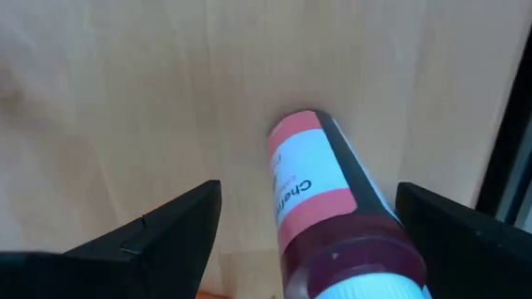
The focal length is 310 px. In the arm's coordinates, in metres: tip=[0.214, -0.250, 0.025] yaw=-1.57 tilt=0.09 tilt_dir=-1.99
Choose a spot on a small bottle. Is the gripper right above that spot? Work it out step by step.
Small bottle: at (352, 264)
Going straight down, the gripper lands at: (295, 154)
Gap right in the image ≈ 0.001 m
Gap up in the image ≈ 0.013 m, after correcting for the viewing angle (in raw pixels, the point is below the landing spot)
Image right, in the arm's axes = (cos(yaw), sin(yaw)) = (cos(-1.57), sin(-1.57)) = (0.001, -1.000)
Image up, in the arm's axes = (-sin(yaw), cos(yaw)) = (1.000, 0.001)
Move = gap right * image right + gap up * image up = 0.001 * (0.001, -1.000) + 0.013 * (1.000, 0.001) = (0.013, -0.001) m
Target = tip + move = (0.214, -0.250) + (0.013, -0.001) = (0.227, -0.251) m
Length of the move = sqrt(0.013^2 + (-0.001)^2) = 0.013 m
Lined up (within 0.02 m)? 0.013 < 0.02, so yes
